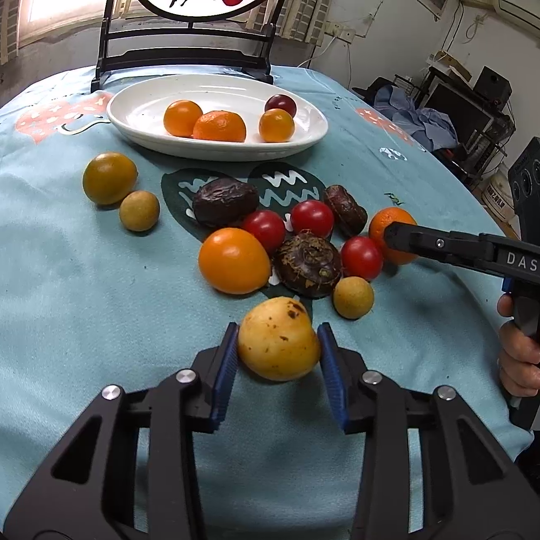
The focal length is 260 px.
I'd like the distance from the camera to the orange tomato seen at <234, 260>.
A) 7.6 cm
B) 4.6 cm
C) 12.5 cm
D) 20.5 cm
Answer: C) 12.5 cm
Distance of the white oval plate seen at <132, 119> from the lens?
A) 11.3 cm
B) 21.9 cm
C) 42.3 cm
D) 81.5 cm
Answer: B) 21.9 cm
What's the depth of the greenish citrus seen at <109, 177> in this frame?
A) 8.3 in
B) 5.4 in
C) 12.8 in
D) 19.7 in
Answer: B) 5.4 in
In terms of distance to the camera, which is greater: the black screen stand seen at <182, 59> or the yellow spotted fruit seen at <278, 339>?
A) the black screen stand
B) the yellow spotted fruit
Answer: A) the black screen stand
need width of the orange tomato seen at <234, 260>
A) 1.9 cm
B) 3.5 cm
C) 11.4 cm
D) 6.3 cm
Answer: B) 3.5 cm
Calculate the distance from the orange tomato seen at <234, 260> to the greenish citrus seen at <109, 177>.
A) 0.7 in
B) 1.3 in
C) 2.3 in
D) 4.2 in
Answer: D) 4.2 in
